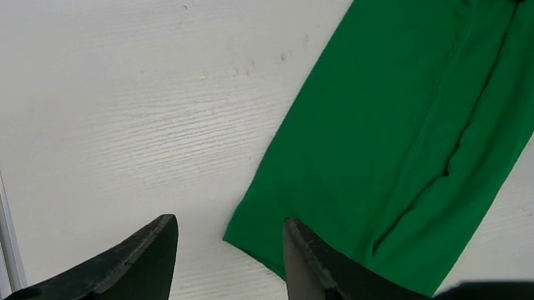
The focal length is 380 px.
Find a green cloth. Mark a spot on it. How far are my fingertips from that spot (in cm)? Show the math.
Where the fingertips would meet: pixel (229, 223), depth ≈ 14.9 cm
Green cloth: pixel (409, 124), depth ≈ 37.3 cm
Ahead = object depth - fingertip depth = 37.3 - 14.9 = 22.4 cm
Right of the fingertips ≈ 16.8 cm
Down from the fingertips ≈ -7.1 cm
Straight-line distance = sqrt(ahead^2 + right^2 + down^2) = sqrt(22.4^2 + 16.8^2 + (-7.1)^2) = 28.9 cm
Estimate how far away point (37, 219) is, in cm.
34.4
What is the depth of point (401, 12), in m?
0.371
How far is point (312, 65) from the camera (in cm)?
36.7
